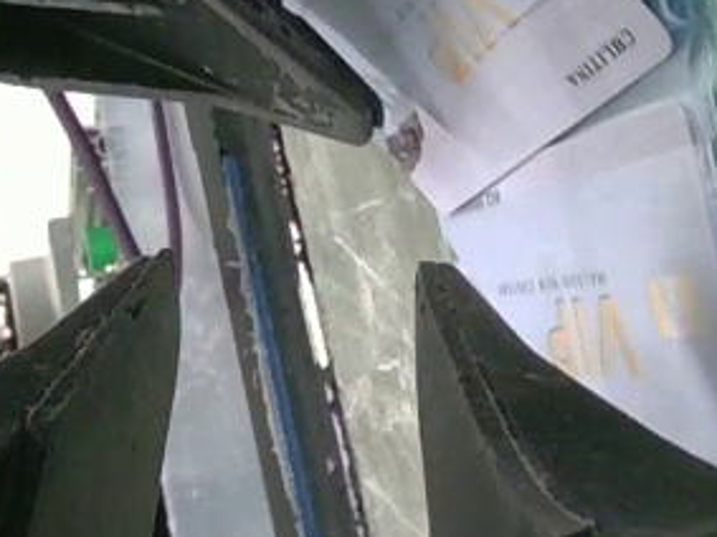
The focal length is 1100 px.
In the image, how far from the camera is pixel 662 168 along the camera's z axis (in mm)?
149

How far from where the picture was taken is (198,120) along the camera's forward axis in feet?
1.521

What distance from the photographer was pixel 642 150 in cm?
15.2

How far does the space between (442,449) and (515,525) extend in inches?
1.63

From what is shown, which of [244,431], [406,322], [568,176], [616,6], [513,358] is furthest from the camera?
[244,431]

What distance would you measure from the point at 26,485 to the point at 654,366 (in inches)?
4.15

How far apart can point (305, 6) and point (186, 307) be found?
409 millimetres

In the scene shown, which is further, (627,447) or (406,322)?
(406,322)

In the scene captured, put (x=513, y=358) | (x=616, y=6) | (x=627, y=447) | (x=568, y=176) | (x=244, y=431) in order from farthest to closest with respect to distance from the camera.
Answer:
(x=244, y=431), (x=568, y=176), (x=616, y=6), (x=513, y=358), (x=627, y=447)

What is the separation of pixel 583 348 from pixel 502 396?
8.5 cm

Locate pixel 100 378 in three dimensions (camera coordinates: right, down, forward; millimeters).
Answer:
(-23, 10, 100)

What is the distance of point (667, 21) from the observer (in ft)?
0.458

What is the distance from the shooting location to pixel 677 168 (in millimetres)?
146

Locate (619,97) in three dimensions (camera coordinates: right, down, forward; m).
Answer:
(0.037, -0.024, 0.154)

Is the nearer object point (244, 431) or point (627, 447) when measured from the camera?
point (627, 447)

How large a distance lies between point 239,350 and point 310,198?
133mm

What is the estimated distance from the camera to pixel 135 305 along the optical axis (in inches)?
4.72

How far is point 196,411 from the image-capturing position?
61.1 centimetres

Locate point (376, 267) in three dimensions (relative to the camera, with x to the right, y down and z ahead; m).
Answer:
(0.004, -0.001, 0.292)

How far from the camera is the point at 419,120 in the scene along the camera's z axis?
0.199m

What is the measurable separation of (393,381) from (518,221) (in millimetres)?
113

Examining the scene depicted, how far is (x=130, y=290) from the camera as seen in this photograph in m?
0.126

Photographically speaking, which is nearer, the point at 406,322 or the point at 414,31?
the point at 414,31
